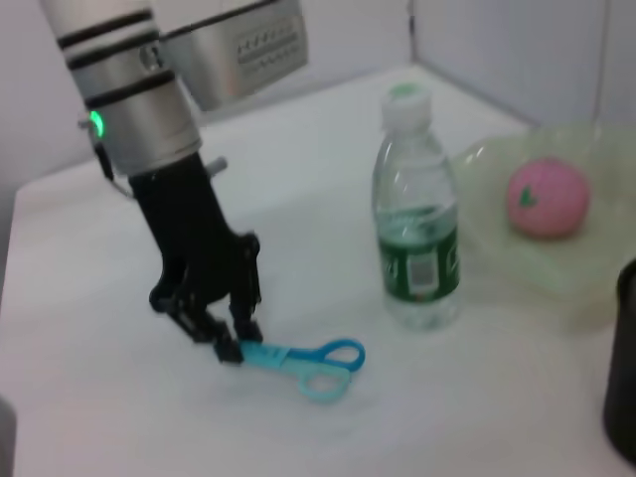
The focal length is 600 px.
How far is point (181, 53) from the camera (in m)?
0.335
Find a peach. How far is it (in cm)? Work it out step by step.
Pixel: (547, 197)
Edge pixels: (548, 157), (548, 238)
Span in the image = 238 - 157 = 81 px
Real span ≈ 6.9 cm
Distance = focal length * real span / span in the image = 600 * 6.9 / 81 = 51.1 cm
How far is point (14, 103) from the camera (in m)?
0.794
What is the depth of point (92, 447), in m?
0.431
